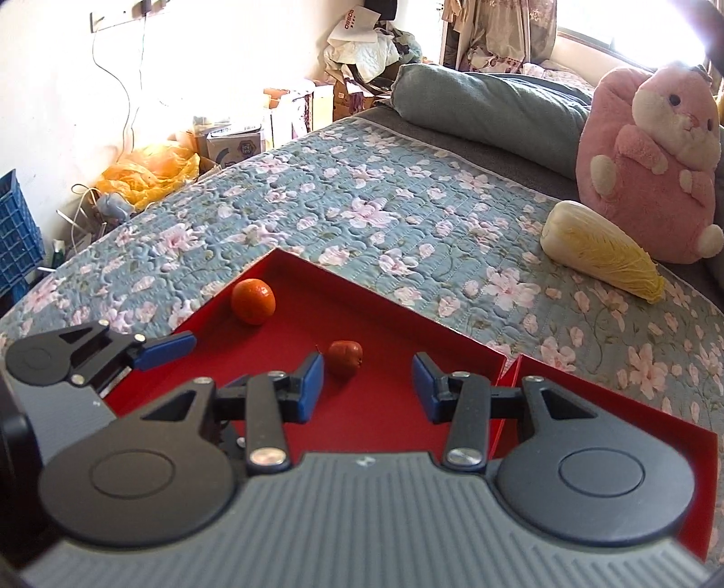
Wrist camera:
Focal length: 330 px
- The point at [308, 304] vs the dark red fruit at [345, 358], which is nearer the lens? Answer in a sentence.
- The dark red fruit at [345, 358] sits closer.
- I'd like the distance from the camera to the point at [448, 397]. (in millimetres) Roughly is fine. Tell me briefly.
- Looks like 92 mm.
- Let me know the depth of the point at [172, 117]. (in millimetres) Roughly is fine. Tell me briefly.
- Approximately 1108 mm.
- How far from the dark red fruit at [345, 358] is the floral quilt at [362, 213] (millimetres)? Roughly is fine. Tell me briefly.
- Roughly 240 mm in a straight line.
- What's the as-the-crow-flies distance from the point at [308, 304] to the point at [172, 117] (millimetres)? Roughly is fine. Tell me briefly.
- About 1296 mm apart.
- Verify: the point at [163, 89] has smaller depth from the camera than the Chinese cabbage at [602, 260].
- no
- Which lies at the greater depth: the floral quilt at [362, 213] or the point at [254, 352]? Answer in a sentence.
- I'd go with the floral quilt at [362, 213].
